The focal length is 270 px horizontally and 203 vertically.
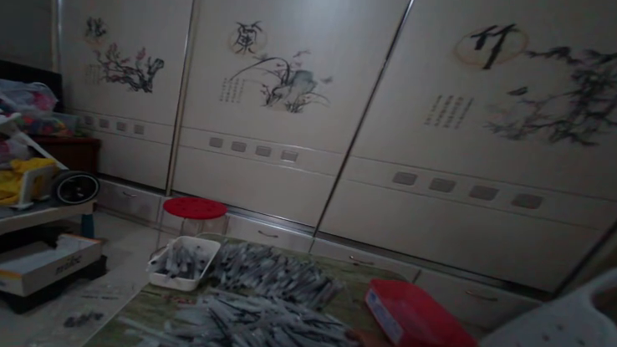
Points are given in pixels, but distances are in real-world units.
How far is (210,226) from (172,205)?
1.394 feet

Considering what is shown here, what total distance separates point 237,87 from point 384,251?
4.541 feet

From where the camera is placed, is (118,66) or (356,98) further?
(118,66)

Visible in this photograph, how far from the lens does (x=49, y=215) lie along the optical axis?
0.97m

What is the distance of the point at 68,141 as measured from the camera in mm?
1461

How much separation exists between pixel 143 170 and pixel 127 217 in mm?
458

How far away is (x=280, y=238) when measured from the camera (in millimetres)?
1445

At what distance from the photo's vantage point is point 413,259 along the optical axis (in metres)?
1.48

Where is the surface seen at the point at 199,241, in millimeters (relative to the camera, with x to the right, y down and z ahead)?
(-317, 262, 712)

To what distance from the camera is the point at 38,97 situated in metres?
1.39

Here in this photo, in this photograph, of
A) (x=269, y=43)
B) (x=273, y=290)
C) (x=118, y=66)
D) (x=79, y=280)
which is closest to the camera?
(x=273, y=290)

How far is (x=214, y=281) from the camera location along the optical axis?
1.898 feet

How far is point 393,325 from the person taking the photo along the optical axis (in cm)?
55.4

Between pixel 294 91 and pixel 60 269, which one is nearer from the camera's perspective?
pixel 60 269

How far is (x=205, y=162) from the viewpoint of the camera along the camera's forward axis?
152.7 centimetres

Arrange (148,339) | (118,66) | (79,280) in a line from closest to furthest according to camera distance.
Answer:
(148,339)
(79,280)
(118,66)

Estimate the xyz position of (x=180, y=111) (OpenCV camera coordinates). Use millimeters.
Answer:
(-756, -492, 1489)

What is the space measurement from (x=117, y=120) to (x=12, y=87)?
1.765 ft

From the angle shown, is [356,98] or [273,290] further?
[356,98]

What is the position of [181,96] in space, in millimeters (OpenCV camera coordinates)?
(-738, -598, 1469)

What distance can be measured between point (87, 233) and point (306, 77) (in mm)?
1560

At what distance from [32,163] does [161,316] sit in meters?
1.11

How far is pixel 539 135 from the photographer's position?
125.8 centimetres
